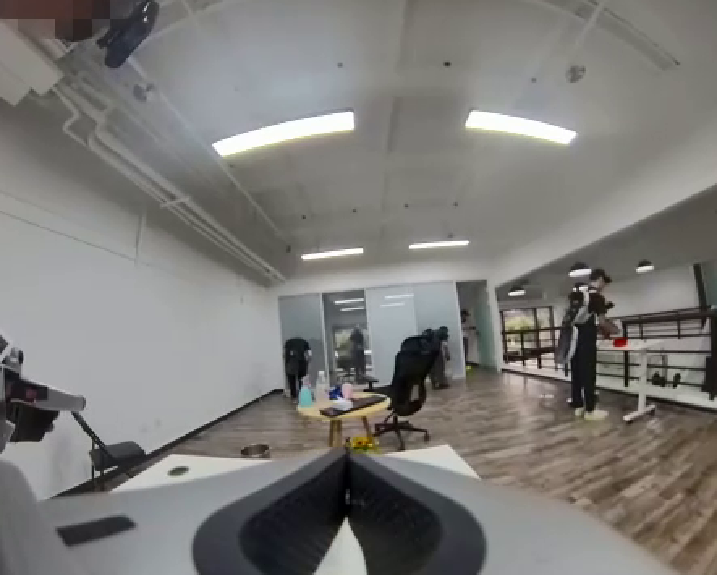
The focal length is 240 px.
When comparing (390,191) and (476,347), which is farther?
(476,347)

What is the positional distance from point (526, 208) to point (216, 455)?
602.5 centimetres

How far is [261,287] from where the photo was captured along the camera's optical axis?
5614mm

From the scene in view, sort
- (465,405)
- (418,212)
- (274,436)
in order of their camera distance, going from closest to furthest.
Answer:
(274,436) < (465,405) < (418,212)

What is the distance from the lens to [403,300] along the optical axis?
574.3 centimetres

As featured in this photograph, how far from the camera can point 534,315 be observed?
4.977 meters

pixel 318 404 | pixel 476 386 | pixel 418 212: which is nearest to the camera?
pixel 318 404

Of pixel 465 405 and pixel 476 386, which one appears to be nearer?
pixel 465 405

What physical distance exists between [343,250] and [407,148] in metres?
2.209

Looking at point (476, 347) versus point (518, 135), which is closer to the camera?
point (518, 135)

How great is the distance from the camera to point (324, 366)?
5541mm

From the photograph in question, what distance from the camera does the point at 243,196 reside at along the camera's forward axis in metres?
3.791

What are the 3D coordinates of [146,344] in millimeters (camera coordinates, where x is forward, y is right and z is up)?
(2103, -2324, -540)

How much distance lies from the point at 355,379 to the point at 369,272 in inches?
101.45

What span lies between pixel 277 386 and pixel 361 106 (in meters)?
5.671

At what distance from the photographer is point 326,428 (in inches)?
111.07

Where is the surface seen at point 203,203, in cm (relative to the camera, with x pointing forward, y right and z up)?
(328.9, -230.5, 133.8)

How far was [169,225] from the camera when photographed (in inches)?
108.59

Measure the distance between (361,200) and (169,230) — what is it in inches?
130.63

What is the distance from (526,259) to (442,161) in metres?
2.509

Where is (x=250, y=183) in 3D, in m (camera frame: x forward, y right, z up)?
(3.719, -1.729, 1.728)

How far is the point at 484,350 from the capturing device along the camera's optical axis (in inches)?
213.18

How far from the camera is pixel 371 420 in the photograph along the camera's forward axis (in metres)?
2.961
